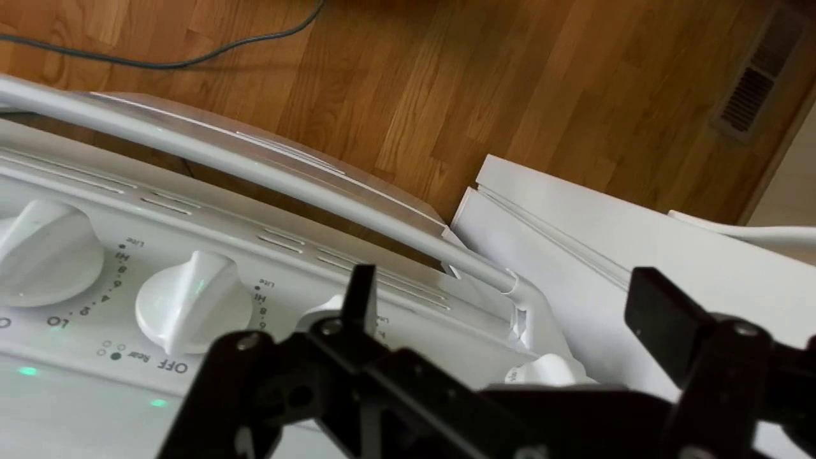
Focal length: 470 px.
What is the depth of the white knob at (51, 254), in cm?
20.7
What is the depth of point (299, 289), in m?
0.28
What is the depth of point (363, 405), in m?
0.10
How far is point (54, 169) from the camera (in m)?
0.30
